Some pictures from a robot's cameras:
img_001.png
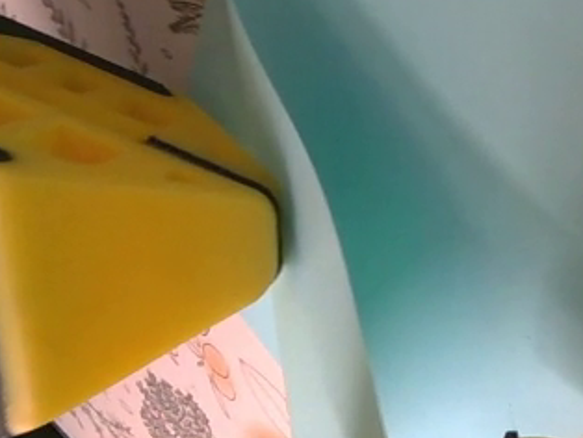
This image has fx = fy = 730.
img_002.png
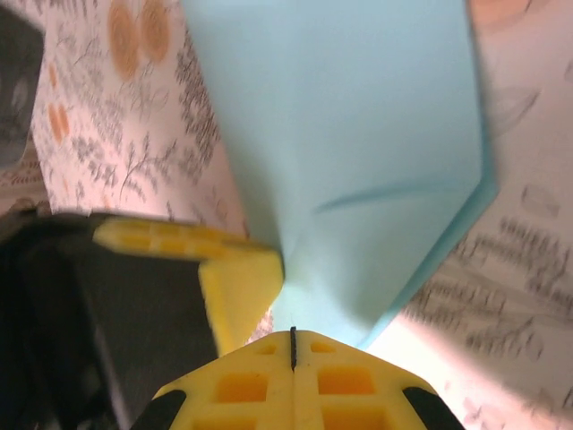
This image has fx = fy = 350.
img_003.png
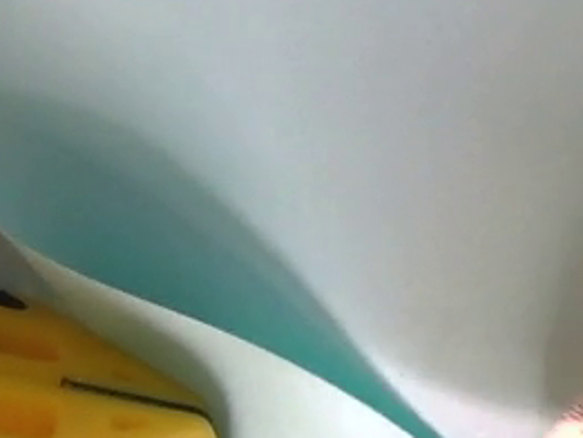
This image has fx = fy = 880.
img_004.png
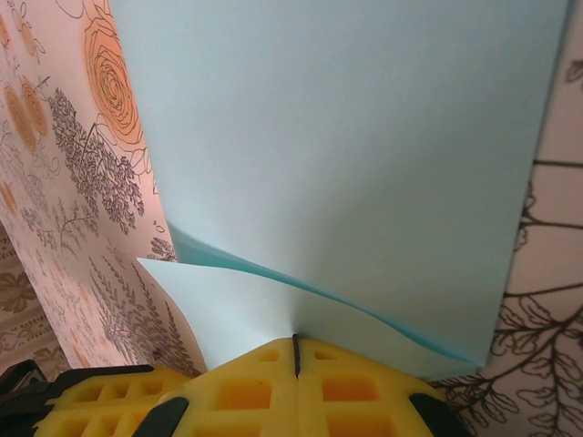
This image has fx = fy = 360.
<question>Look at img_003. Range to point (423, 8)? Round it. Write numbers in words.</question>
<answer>Nine centimetres.</answer>
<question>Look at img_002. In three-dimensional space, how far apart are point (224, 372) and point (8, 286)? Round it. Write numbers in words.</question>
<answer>Six centimetres.</answer>
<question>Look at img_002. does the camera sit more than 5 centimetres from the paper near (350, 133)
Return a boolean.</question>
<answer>True</answer>
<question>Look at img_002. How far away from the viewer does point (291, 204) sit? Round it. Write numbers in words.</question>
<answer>Twelve centimetres.</answer>
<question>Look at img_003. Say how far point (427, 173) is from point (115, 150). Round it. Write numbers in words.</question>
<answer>Five centimetres.</answer>
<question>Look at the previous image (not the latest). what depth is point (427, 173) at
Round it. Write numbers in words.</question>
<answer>Ten centimetres.</answer>
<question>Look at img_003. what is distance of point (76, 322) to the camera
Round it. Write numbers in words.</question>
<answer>Fourteen centimetres.</answer>
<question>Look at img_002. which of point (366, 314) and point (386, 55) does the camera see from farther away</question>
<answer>Point (366, 314).</answer>
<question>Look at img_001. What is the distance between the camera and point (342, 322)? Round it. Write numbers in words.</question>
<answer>Thirteen centimetres.</answer>
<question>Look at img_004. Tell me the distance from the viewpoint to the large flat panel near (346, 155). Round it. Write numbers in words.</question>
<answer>Six centimetres.</answer>
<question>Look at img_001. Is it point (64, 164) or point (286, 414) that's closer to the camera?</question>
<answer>Point (64, 164).</answer>
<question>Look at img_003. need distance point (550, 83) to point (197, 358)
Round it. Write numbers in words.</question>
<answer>Seven centimetres.</answer>
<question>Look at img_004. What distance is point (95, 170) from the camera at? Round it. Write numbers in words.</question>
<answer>Fifteen centimetres.</answer>
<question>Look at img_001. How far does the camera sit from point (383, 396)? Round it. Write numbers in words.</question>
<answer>Fourteen centimetres.</answer>
